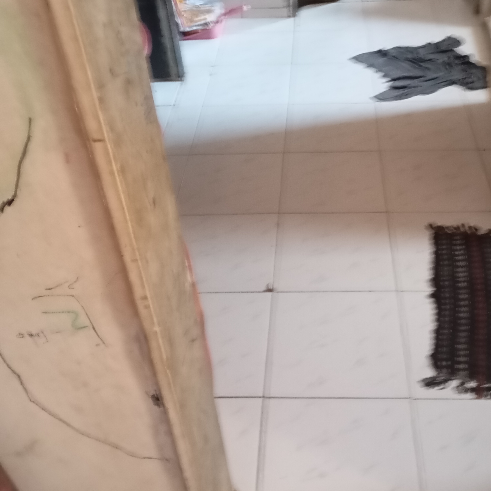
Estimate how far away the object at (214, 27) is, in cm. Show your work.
Endpoints: (182, 40), (249, 6)
Real span ~ 32.4 cm
Span in the image = sqrt((249 - 182)**2 + (40 - 6)**2) = 75 px
Focal length ~ 640 px
Distance = focal length * real span / span in the image = 640 * 32.4 / 75 = 276.5 cm
